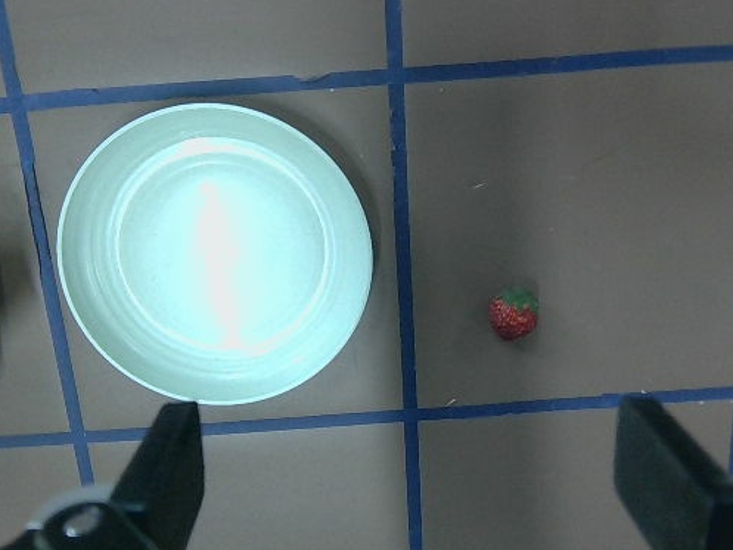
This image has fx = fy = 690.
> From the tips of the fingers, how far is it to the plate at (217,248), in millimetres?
313mm
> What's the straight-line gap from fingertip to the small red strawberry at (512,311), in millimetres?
303mm
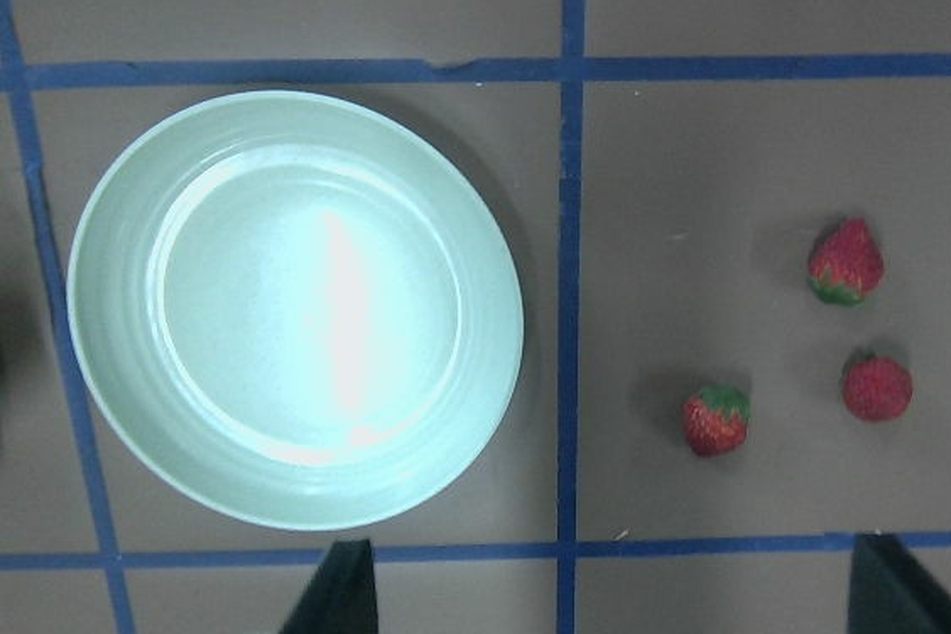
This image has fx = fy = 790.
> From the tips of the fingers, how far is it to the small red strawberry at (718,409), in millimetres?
220mm
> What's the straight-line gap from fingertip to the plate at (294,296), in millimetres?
250mm
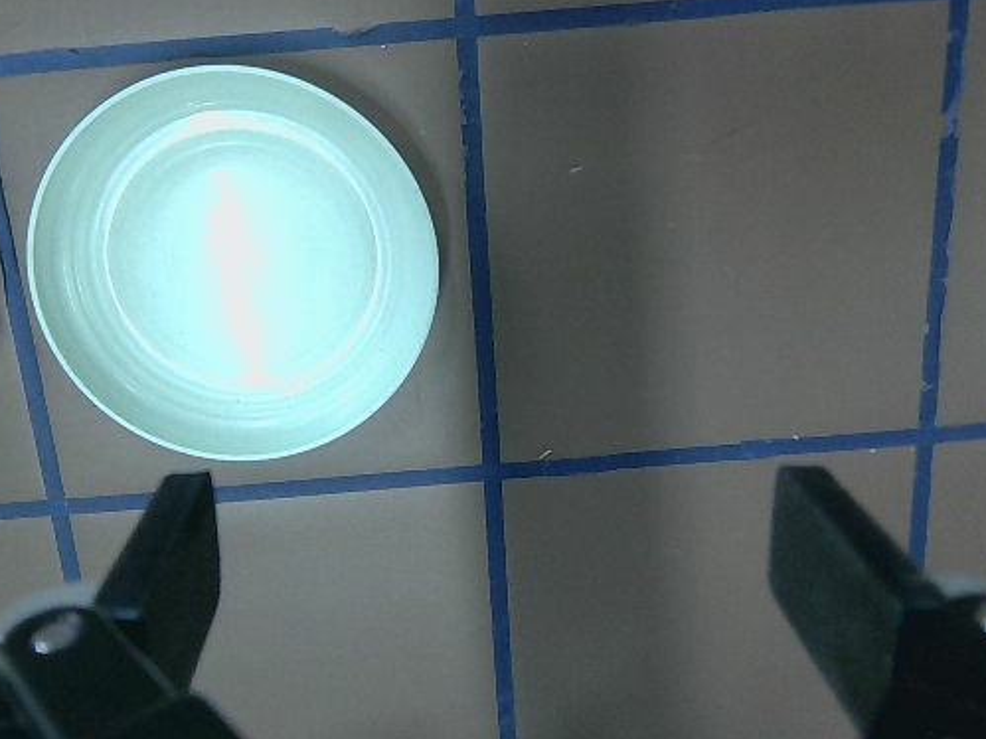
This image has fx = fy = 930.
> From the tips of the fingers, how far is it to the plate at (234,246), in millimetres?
325mm
